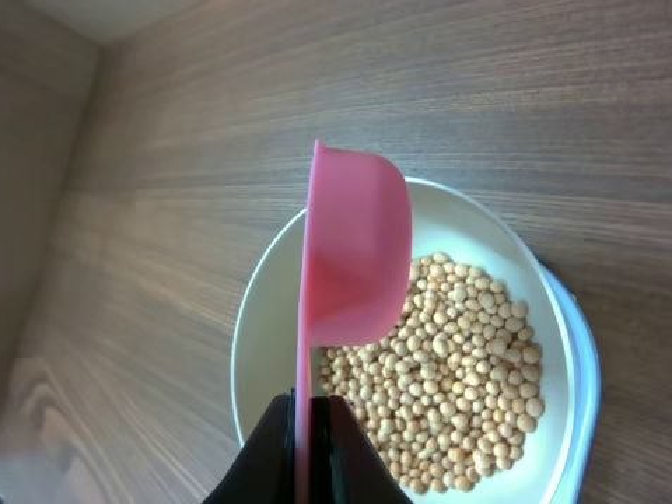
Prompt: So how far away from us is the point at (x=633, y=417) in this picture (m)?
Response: Approximately 0.217 meters.

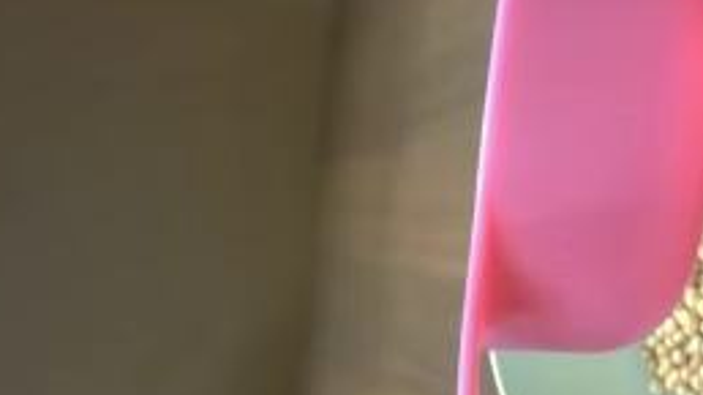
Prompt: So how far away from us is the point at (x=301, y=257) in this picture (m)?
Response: Approximately 1.057 meters.

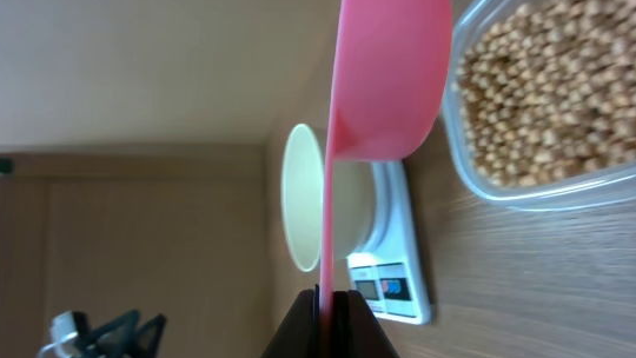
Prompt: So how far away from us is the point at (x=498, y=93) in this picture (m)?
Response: Approximately 0.200 meters.

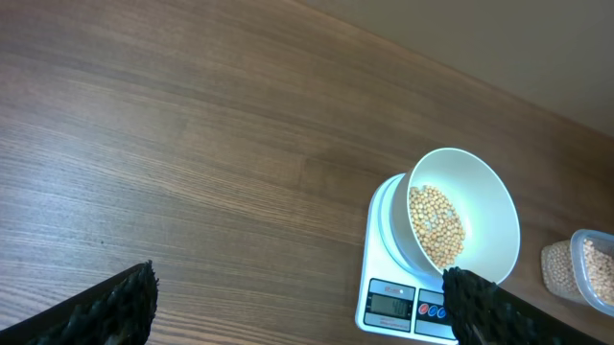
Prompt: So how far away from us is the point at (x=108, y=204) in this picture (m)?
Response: Approximately 0.336 meters.

